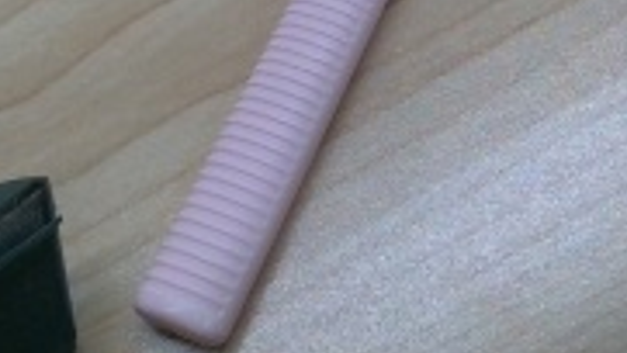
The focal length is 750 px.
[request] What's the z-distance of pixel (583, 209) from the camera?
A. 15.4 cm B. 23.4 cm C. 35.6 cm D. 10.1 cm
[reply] D. 10.1 cm
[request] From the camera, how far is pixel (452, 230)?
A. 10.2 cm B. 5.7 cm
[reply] A. 10.2 cm
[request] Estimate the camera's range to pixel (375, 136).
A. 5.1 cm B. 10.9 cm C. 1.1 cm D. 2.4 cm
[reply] B. 10.9 cm
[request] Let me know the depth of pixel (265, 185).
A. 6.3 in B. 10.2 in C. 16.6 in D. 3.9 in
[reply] D. 3.9 in
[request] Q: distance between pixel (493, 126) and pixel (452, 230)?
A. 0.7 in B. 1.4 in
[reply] A. 0.7 in
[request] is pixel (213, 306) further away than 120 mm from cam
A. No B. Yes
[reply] A. No
